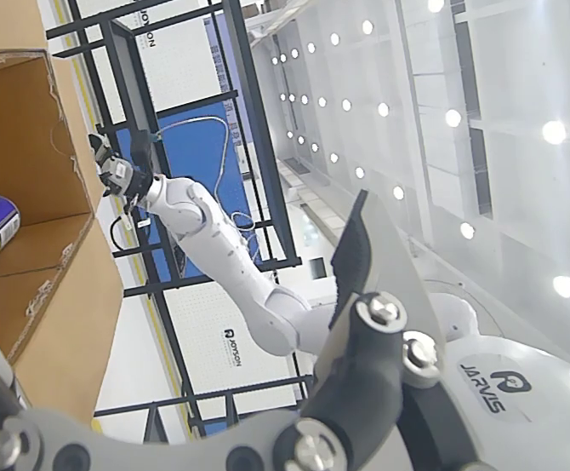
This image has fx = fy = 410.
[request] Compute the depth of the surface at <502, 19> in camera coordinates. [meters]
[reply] 4.42 m.
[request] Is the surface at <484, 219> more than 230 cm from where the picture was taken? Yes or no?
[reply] Yes.
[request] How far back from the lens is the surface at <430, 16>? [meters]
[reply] 4.90 m.
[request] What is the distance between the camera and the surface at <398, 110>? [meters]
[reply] 5.72 m.
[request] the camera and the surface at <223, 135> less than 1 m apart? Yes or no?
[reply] No.
